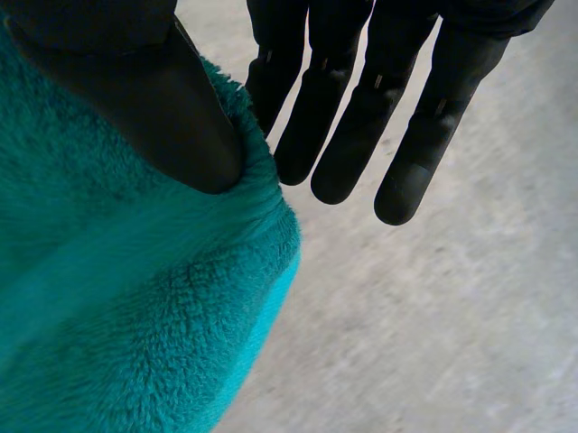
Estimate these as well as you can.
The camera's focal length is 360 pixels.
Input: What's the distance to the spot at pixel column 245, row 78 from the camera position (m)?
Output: The depth is 0.61 m.
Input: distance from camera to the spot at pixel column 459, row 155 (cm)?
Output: 76 cm.
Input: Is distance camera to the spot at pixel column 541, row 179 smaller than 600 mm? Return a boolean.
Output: False
